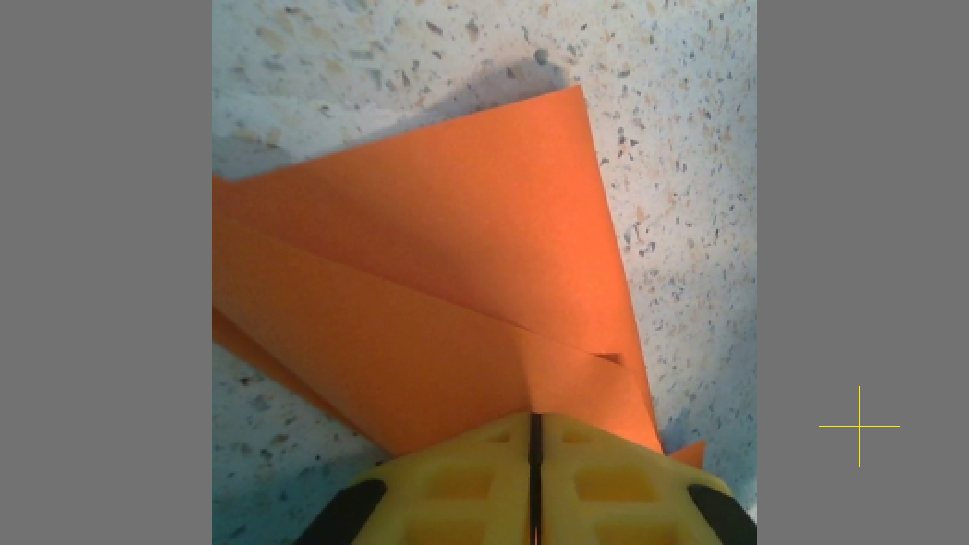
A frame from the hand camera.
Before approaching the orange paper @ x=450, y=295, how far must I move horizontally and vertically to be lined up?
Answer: Left by 1.5 cm and up by 3.4 cm.
